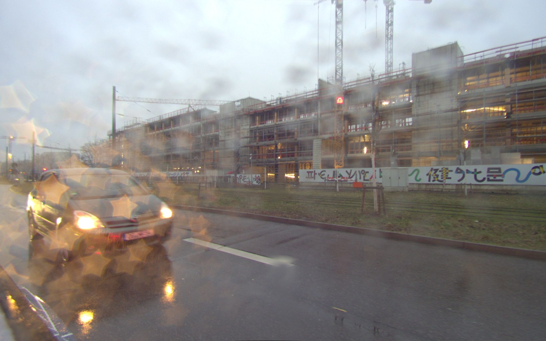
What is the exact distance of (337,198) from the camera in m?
20.9

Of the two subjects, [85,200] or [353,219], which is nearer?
[85,200]

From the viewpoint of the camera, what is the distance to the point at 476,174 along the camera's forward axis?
3067 centimetres

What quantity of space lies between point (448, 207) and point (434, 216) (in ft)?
15.3

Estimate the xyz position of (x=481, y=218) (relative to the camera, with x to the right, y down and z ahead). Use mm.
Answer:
(7777, 1722, 10375)

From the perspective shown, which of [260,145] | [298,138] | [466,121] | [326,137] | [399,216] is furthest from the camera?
[260,145]

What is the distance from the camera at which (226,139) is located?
70.9 metres

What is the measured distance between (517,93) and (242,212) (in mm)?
38550

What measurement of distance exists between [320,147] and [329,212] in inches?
1335

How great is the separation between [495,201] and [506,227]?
38.7 ft

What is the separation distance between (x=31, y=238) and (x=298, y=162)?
51.0 metres

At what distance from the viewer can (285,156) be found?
69.1 meters

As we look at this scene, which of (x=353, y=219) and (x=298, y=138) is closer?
(x=353, y=219)

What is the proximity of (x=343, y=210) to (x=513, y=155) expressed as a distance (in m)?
27.1

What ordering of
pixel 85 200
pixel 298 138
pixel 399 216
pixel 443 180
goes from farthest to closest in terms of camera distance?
pixel 298 138 > pixel 443 180 > pixel 399 216 > pixel 85 200

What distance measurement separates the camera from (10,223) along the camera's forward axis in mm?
8957

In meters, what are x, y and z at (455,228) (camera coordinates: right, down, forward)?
(4.98, 1.52, 7.57)

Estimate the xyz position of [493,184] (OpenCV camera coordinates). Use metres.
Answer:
(23.33, 1.53, 29.49)

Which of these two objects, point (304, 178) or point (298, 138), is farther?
point (298, 138)

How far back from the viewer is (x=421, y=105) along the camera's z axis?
4129 centimetres

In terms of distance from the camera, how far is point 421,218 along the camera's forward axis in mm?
10213

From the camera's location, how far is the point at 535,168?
27.1 m

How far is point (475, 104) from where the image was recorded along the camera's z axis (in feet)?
134
